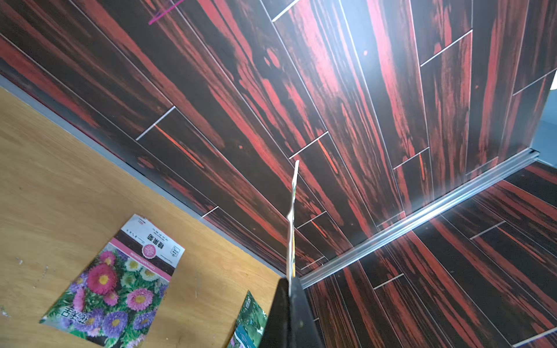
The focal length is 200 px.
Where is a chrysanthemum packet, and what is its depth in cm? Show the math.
Position in the image: (105, 308)
Edge pixels: (87, 265), (153, 319)
Apparent size = sqrt((153 - 87)^2 + (319 - 265)^2) = 85 px
Physical size ≈ 11.4 cm
Depth = focal length * physical size / apparent size = 200 * 11.4 / 85 = 26.8 cm
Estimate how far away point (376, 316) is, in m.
0.62
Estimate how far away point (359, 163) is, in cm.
52.6
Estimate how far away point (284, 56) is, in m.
0.35
